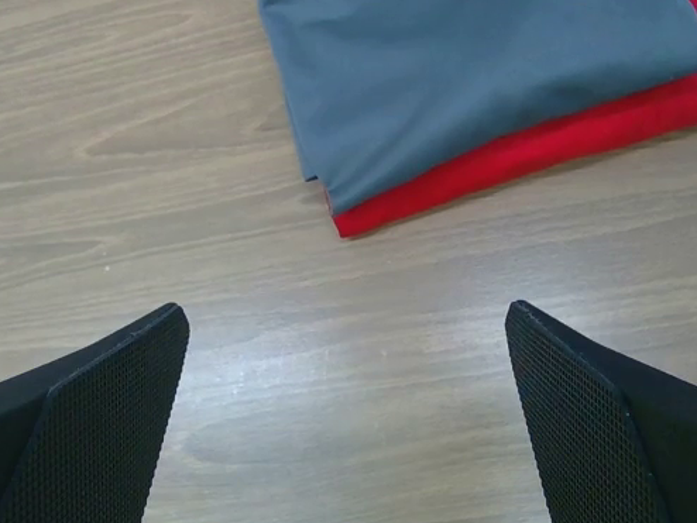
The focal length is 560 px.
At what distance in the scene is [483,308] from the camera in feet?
1.042

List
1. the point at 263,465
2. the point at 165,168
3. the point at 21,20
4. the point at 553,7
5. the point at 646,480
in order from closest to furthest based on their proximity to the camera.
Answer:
the point at 646,480 < the point at 553,7 < the point at 263,465 < the point at 165,168 < the point at 21,20

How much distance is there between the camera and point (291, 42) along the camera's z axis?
0.330 meters

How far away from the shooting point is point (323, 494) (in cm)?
31.4

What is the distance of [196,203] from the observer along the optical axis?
0.374m

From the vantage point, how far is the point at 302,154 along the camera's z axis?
325 millimetres

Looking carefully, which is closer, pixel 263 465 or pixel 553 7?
pixel 553 7

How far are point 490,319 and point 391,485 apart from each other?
0.107 meters

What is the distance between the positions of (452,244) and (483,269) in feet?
0.078

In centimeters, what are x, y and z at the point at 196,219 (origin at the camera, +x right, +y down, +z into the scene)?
(-10.1, -2.8, 37.2)

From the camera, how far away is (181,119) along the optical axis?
393 mm

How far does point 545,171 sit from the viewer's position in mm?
327

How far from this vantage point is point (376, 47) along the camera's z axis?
313 millimetres

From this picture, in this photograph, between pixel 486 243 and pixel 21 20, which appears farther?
pixel 21 20

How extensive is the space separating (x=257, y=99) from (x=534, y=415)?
314 millimetres

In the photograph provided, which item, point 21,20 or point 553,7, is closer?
point 553,7

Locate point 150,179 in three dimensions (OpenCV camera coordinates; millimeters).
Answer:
(-138, -57, 387)

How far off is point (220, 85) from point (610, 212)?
10.72 inches

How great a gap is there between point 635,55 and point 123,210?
0.328 meters

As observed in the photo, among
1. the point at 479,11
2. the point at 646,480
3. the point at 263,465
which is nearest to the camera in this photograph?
the point at 646,480

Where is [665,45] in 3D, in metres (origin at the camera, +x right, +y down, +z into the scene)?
(0.156, -0.106, 0.261)

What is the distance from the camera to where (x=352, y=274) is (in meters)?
0.339

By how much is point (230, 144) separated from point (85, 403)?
0.986ft
